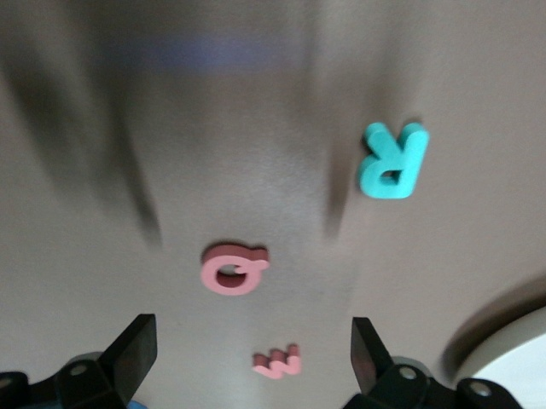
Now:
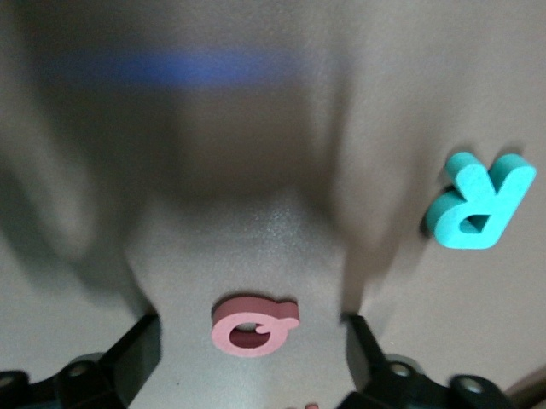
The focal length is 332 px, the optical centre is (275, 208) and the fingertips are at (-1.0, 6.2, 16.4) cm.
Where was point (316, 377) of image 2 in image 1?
[292, 318]
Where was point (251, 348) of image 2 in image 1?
[233, 287]
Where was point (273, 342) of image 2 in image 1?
[250, 282]
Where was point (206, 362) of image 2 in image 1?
[199, 301]
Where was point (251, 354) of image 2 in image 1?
[233, 292]
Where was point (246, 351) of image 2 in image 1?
[229, 290]
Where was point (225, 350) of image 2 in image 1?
[213, 289]
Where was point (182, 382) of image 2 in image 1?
[182, 322]
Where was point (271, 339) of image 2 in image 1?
[248, 279]
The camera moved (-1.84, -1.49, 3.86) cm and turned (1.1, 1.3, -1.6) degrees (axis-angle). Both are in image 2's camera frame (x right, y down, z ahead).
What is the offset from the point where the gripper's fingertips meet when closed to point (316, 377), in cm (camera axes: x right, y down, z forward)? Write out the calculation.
Match in image 1: (292, 318)
Lens distortion: small
With the camera's turn undone = (292, 318) rotated by (-1.1, -1.3, 1.6) degrees = (281, 325)
Shift in y = 325 − 377 = -52 px
Pixels from centre = 325 − 208 = 117 px
Depth = (focal length × move down − pixels from centre × move ahead) ÷ shift = (332 × (-1.49) − 117 × 3.86) ÷ (-52) = (-494.68 − 451.62) ÷ (-52) = -946.3 ÷ (-52) = 18.2 cm
Right of the camera = (x − centre x) × depth ÷ focal length = (316 − 275) × 18.2 ÷ 332 = 2.2 cm
Down from the camera = (y − centre y) × depth ÷ focal length = (377 − 208) × 18.2 ÷ 332 = 9.3 cm
Offset = (right, down, depth) − fingertips = (2.2, 9.3, 18.2) − (-1.0, 6.2, 16.4) = (3.2, 3.1, 1.8) cm
Between the fingers? no
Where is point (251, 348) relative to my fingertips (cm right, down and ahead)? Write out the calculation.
Match in image 1: (233, 287)
Lens distortion: small
With the camera's turn undone = (233, 287) rotated by (-1.1, -1.3, 1.6) degrees = (223, 293)
Shift in y = 293 − 348 = -55 px
Pixels from centre = 293 − 208 = 85 px
Depth = (focal length × move down − pixels from centre × move ahead) ÷ shift = (332 × (-1.49) − 85 × 3.86) ÷ (-55) = (-494.68 − 328.1) ÷ (-55) = -822.78 ÷ (-55) = 15.0 cm
Right of the camera = (x − centre x) × depth ÷ focal length = (251 − 275) × 15.0 ÷ 332 = -1.1 cm
Down from the camera = (y − centre y) × depth ÷ focal length = (348 − 208) × 15.0 ÷ 332 = 6.3 cm
Offset = (right, down, depth) − fingertips = (-1.1, 6.3, 15.0) − (-1.0, 6.2, 16.4) = (-0.1, 0.1, -1.4) cm
Between the fingers? yes
